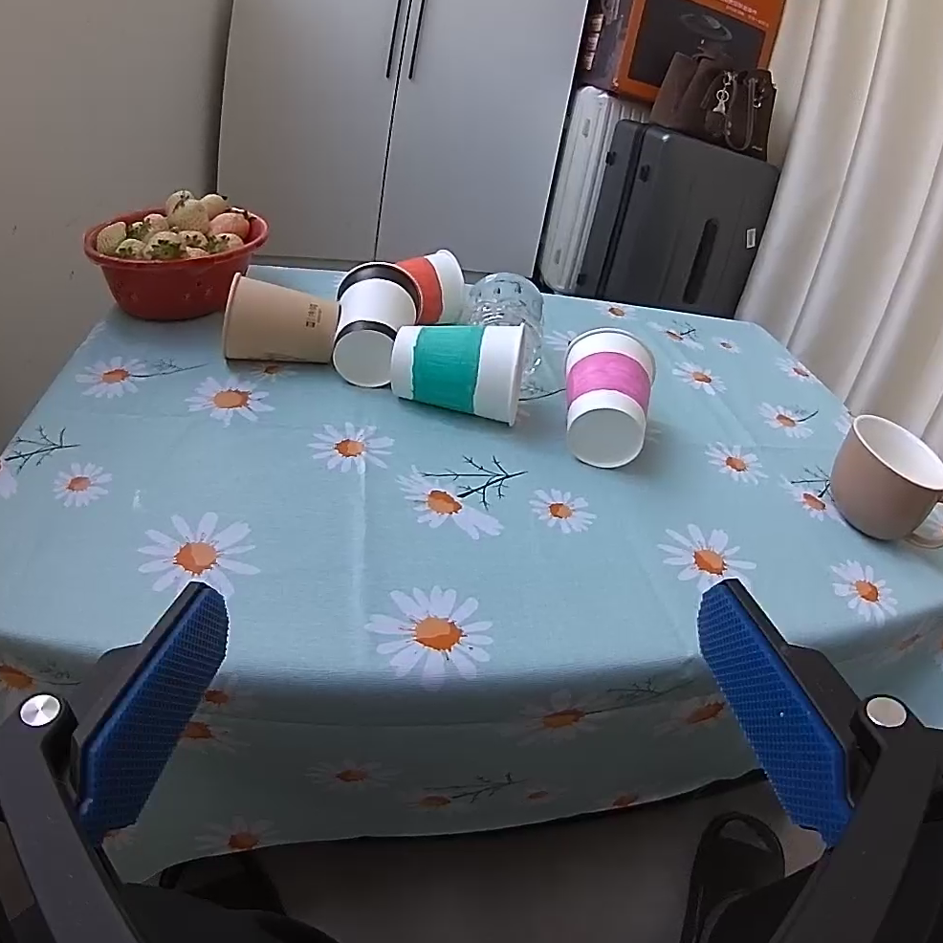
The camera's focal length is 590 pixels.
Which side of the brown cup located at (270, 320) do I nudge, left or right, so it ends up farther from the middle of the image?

Right

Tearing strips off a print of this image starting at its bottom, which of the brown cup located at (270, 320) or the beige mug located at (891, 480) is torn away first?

The beige mug

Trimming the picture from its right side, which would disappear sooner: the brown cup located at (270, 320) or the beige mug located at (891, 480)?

The beige mug

